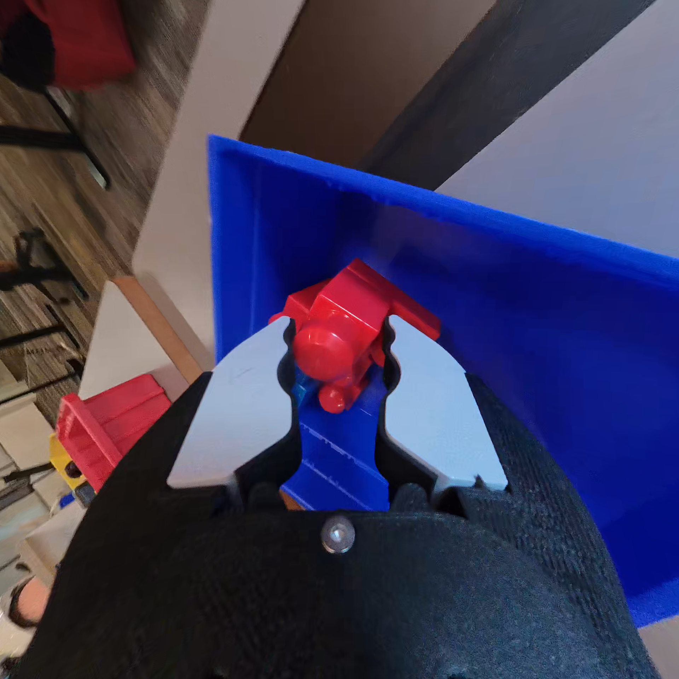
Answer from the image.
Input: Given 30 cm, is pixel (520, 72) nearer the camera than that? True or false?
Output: true
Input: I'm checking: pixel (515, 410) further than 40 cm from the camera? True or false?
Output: false
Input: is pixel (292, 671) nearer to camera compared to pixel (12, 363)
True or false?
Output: true
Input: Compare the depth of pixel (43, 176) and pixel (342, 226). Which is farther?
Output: pixel (43, 176)
